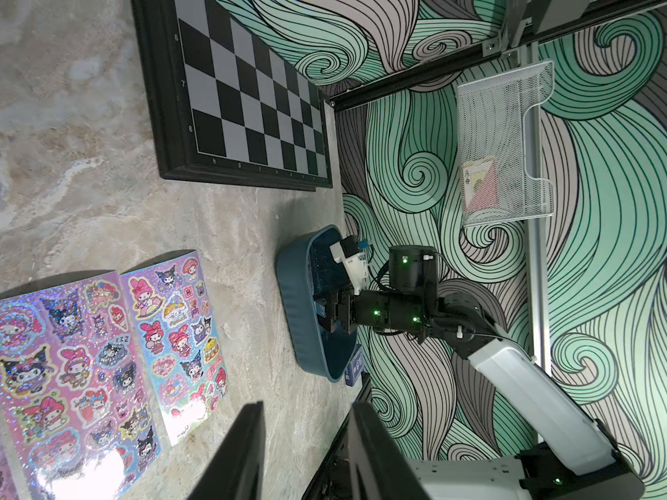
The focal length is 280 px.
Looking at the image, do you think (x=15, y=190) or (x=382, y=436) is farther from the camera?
(x=15, y=190)

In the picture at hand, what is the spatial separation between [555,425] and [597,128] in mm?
542

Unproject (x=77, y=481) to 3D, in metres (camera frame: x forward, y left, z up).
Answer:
(0.193, 0.195, -0.166)

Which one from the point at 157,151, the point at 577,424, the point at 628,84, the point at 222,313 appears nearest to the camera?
the point at 157,151

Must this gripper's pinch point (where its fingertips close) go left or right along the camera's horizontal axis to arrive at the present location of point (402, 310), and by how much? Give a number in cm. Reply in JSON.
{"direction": "right", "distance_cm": 11.4}

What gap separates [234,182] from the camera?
14.33 inches

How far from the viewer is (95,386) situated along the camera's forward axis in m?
0.206

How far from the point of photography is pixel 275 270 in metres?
0.449

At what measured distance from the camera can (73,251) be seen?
0.203 m

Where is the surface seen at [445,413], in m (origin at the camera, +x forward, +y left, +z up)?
(0.786, -0.299, -0.416)

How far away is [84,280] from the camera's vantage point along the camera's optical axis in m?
0.204

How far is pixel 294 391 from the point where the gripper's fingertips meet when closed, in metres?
0.426

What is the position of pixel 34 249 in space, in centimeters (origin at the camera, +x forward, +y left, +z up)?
(18.2, 21.5, 0.1)

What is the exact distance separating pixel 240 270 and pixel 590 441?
0.492 meters

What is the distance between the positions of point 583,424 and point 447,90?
0.644 meters

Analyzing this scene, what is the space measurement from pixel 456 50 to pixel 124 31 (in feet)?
2.159

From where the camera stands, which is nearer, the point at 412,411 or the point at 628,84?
the point at 628,84

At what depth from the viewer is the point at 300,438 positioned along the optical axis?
19.02 inches

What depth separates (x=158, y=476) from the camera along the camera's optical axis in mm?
252

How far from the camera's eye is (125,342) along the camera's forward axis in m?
0.232

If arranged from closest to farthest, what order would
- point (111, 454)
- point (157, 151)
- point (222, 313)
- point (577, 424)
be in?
point (111, 454) → point (157, 151) → point (222, 313) → point (577, 424)

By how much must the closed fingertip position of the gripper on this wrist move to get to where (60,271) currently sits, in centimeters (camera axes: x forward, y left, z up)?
(10.1, 20.0, 3.7)

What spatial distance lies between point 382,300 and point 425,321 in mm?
71

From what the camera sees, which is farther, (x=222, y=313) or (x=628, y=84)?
(x=628, y=84)

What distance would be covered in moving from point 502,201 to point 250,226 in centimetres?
53.3

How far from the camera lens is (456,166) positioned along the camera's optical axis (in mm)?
711

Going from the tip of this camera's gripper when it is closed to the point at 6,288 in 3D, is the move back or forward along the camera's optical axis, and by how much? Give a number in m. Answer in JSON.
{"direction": "forward", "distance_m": 0.074}
